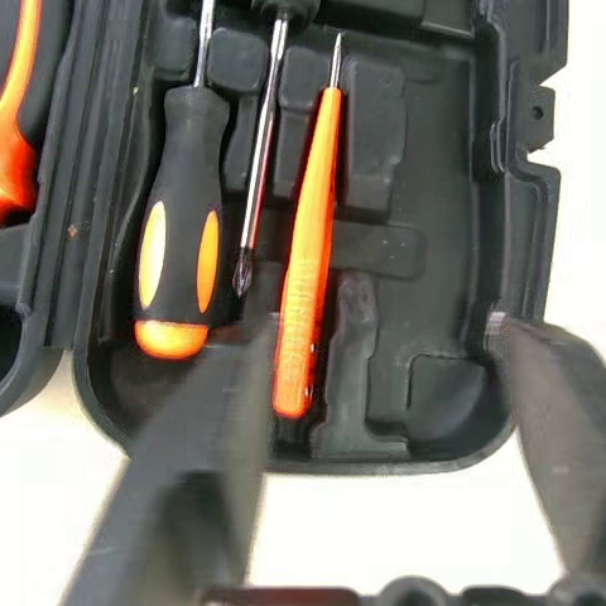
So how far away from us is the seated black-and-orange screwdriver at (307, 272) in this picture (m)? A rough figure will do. 0.15
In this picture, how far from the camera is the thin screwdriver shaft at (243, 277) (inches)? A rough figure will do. 6
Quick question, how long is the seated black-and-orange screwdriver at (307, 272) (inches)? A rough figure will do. 5
